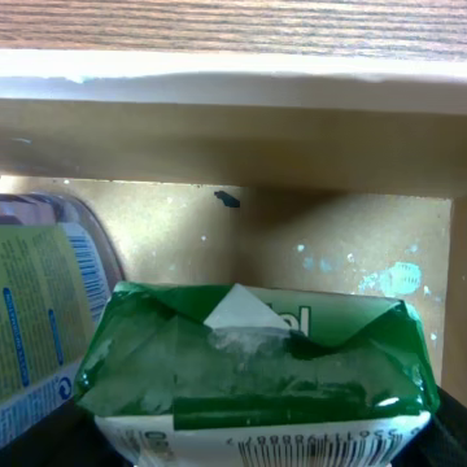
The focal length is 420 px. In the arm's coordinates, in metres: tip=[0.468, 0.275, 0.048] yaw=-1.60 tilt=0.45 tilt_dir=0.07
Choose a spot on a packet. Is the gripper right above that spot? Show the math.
Packet: at (239, 375)
Going straight down, the gripper lands at: (256, 386)
Offset right in the image ≈ -0.001 m
Offset up in the image ≈ 0.012 m
Image right, in the arm's axes = (cos(yaw), sin(yaw)) = (cos(-1.60), sin(-1.60)) = (-0.029, -1.000)
Image up, in the arm's axes = (-sin(yaw), cos(yaw)) = (1.000, -0.029)
Move = offset right · image right + offset up · image up = -0.001 · (-0.029, -1.000) + 0.012 · (1.000, -0.029) = (0.012, 0.001) m
Goal = tip + move = (0.468, 0.275) + (0.012, 0.001) = (0.480, 0.276) m
Distance to move = √(0.012² + 0.001²) = 0.012 m
Lined up (within 0.02 m)? 0.012 < 0.02, so yes
